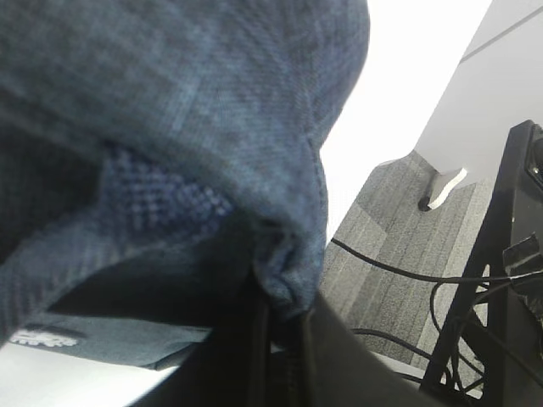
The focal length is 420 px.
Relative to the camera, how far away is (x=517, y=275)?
427 millimetres

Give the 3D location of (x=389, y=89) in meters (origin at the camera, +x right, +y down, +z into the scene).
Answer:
(0.117, -0.100, 0.414)

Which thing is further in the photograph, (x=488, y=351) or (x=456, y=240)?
(x=456, y=240)

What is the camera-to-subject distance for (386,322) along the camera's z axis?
4.165 feet

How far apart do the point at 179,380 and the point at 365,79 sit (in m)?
0.373

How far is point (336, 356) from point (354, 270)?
48.67 inches

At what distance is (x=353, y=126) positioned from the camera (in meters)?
0.369

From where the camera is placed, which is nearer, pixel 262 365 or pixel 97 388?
pixel 262 365

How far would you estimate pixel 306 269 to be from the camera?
9.2 cm

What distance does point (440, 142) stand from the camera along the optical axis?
1485mm

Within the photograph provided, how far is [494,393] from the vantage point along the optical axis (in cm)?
39.6

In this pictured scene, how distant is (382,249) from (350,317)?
268 millimetres

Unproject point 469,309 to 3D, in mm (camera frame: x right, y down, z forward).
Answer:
(205, 124, 437)

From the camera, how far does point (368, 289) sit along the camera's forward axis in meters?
1.274

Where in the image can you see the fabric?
(187,103)

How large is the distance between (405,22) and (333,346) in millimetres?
464

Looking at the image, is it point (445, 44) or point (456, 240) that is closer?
point (445, 44)

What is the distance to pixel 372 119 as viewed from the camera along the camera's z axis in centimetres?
38.6
